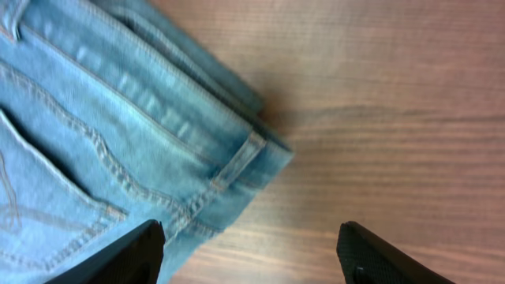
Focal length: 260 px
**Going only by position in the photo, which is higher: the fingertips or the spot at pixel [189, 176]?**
the spot at pixel [189, 176]

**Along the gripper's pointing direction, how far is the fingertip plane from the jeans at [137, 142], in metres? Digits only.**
0.126

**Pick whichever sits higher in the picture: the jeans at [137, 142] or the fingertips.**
the jeans at [137, 142]

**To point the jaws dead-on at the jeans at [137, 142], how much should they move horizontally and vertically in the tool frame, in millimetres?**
left: 97 / down: 21

